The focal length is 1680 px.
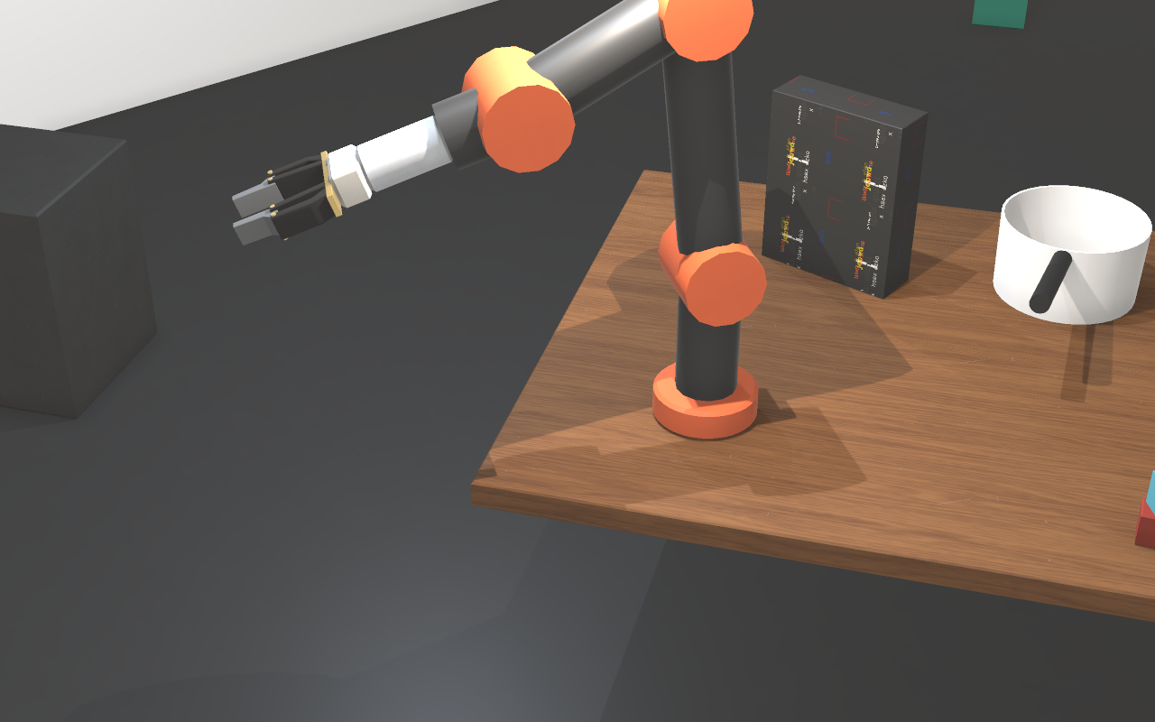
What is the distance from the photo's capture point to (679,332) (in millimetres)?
1721

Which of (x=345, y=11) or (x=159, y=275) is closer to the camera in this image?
(x=159, y=275)

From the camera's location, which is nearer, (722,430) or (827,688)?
(722,430)

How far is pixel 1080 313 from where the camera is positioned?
1926 millimetres

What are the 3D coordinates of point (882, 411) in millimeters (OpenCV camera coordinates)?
(325, 54, 1784)

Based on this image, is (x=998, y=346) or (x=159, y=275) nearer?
(x=998, y=346)

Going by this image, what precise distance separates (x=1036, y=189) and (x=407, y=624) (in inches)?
42.44

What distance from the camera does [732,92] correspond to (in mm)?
1573

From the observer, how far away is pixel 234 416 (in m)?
2.890

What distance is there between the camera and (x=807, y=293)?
1.994m

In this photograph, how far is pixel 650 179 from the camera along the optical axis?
225.2 centimetres

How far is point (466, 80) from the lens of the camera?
1533 mm

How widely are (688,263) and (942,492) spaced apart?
0.340m

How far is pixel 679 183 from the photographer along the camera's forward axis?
63.64 inches

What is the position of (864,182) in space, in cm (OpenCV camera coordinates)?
(33.0, -20.5, 192.7)

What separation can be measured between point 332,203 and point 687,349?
421mm

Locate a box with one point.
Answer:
[843,184]

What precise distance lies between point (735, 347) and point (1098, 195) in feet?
1.894
